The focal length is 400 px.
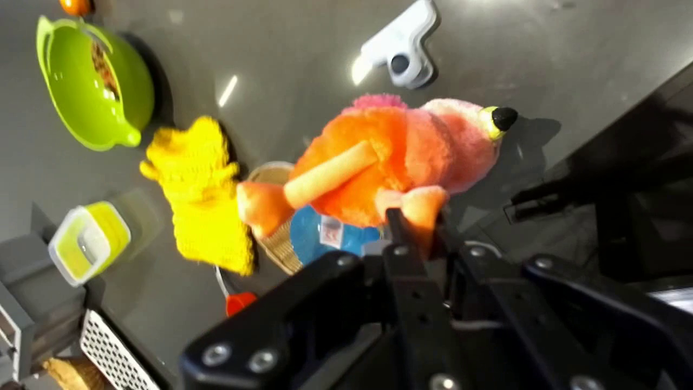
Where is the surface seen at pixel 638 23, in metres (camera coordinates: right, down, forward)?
(0.237, -0.140, 0.324)

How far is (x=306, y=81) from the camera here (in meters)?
0.497

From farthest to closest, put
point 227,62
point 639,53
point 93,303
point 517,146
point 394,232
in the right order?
1. point 93,303
2. point 227,62
3. point 517,146
4. point 639,53
5. point 394,232

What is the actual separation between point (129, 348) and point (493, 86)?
105.9 centimetres

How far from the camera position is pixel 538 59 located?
1.202 feet

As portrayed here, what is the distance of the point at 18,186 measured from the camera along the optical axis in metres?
1.024

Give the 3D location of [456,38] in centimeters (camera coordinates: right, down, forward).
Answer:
(10.9, -15.6, 39.5)

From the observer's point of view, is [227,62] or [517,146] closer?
[517,146]

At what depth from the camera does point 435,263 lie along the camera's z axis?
0.505 feet

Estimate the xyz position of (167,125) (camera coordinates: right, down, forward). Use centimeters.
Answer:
(-29.7, -11.5, 65.7)

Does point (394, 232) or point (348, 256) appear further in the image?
point (394, 232)

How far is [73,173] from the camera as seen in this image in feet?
2.827

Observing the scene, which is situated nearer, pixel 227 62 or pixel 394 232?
pixel 394 232

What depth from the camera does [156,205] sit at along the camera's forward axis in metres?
0.750

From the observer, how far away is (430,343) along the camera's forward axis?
79 mm

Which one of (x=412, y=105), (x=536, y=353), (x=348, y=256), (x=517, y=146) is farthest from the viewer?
(x=412, y=105)

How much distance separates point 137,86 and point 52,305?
26.65 inches

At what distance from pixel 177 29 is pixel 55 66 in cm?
22.7

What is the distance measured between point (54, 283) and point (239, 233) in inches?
25.77

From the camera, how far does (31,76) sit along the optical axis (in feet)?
2.675

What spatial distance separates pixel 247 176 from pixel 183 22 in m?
0.236

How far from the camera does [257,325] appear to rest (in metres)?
0.092
